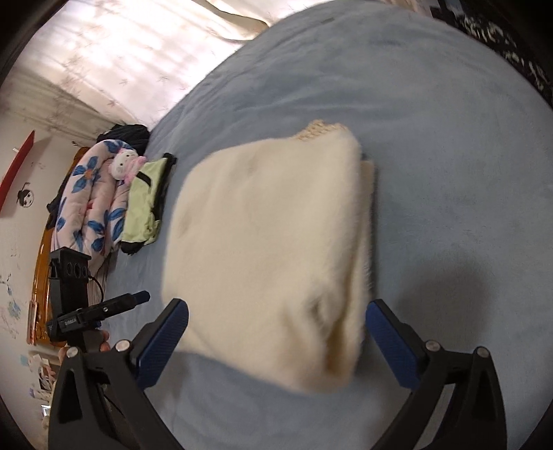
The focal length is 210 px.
Looking at the spot at [112, 170] and the pale green garment at [145, 204], what sits nearer the lens is the pale green garment at [145, 204].
The spot at [318, 81] is at a depth of 30 centimeters.
Relative to the camera, the plush toy at [124, 164] sits at a depth of 78 centimeters.
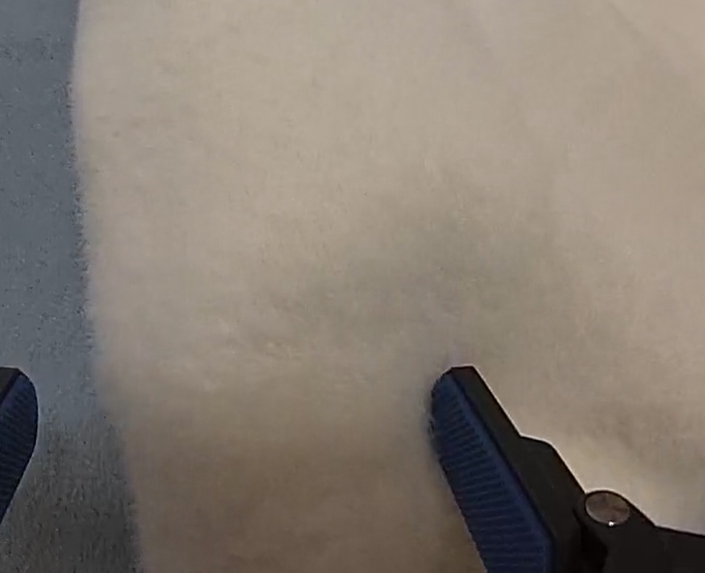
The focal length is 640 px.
Looking at the spot at [648, 249] and the spot at [278, 85], what sits nearer the lens is the spot at [278, 85].
The spot at [420, 570] is at a depth of 13 centimeters.
Relative to the camera, the spot at [239, 256] sits at a depth of 13 centimeters.
